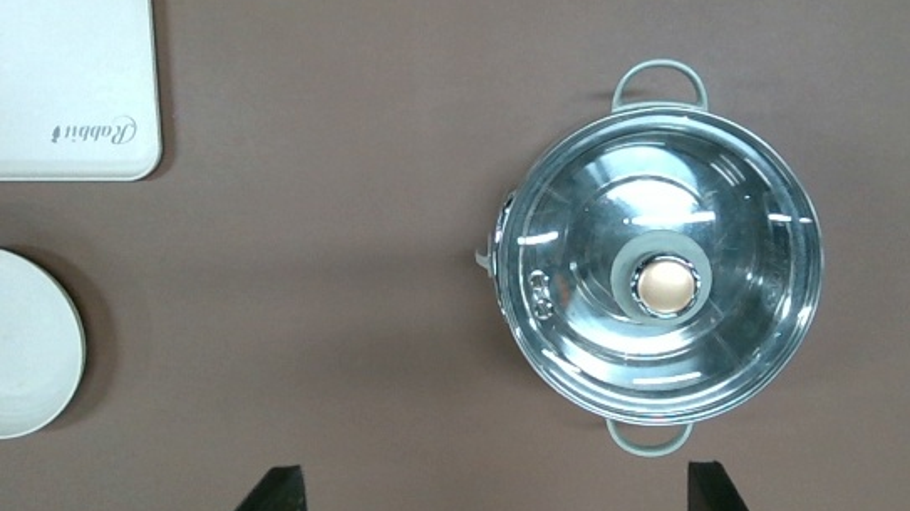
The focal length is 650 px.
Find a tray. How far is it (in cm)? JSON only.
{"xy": [74, 61], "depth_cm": 62.0}
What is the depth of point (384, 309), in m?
0.637
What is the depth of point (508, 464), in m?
0.649
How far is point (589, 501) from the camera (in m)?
0.648
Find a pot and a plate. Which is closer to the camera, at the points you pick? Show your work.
Pot: at (661, 272), depth ≈ 43.3 cm
Plate: at (32, 342), depth ≈ 64.8 cm
Depths: 43.3 < 64.8
Closer: pot
